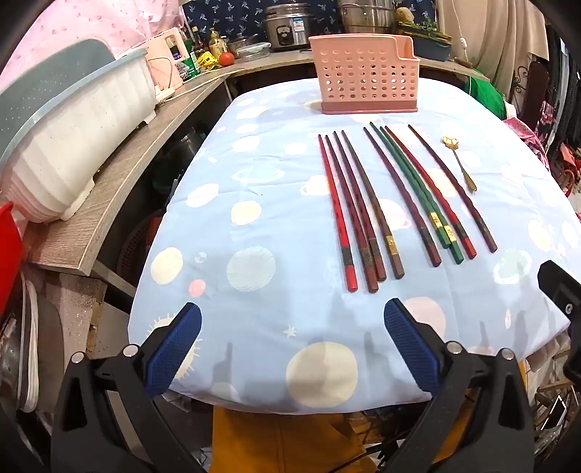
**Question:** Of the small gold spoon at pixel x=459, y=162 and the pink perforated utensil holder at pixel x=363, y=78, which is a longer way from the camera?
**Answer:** The pink perforated utensil holder

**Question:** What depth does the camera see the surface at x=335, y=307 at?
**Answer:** 16.7 cm

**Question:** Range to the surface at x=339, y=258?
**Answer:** 19.1 cm

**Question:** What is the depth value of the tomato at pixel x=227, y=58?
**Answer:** 75.6 cm

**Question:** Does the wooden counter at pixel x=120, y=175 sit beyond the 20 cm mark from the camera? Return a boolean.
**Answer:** True

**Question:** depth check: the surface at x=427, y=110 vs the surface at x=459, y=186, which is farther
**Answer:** The surface at x=427, y=110

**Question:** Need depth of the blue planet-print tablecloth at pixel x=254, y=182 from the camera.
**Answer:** 27.2 cm

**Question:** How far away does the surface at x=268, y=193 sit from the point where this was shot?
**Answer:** 25.5 cm

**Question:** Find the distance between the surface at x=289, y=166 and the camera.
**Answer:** 28.0 cm

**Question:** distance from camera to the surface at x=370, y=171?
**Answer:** 24.7 cm

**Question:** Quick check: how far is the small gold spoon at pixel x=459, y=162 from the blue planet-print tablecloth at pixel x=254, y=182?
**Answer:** 28.4 cm

